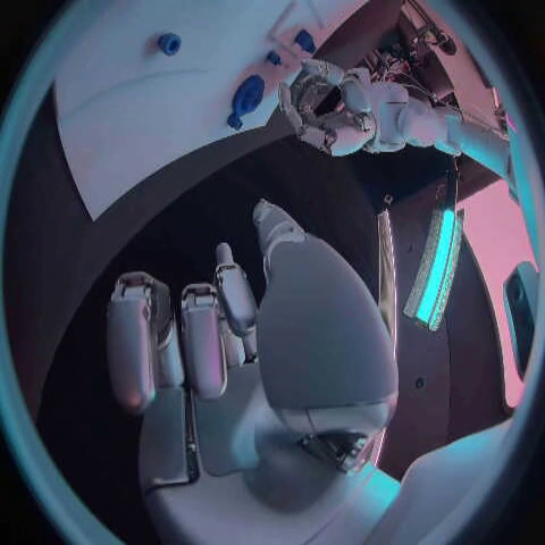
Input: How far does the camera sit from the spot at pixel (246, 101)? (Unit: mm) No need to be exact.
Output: 177 mm
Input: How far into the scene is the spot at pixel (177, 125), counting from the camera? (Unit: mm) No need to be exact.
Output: 133 mm
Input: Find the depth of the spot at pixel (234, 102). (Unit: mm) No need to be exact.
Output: 173 mm
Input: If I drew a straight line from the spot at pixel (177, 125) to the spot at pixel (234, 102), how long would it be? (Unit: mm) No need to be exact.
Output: 95 mm
